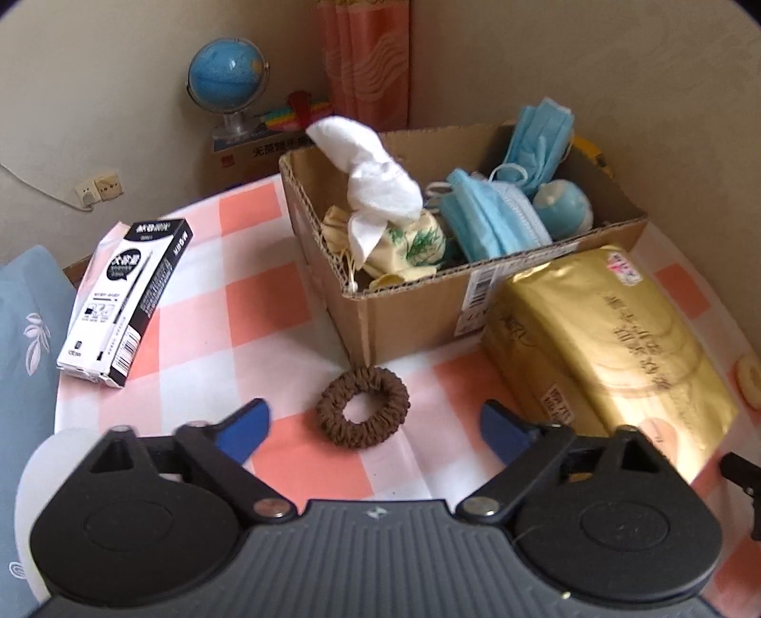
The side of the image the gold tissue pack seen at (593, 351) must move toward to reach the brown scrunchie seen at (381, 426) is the left.
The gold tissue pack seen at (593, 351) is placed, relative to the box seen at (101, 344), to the right in this shot.
